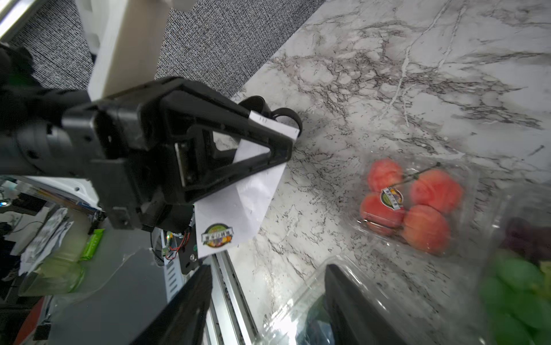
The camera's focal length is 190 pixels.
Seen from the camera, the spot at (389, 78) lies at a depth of 342 mm.
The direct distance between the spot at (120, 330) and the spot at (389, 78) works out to 672 mm.
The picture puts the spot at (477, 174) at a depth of 218 mm.
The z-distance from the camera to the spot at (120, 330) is 376 mm.
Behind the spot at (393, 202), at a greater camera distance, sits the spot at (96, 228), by 427 mm.
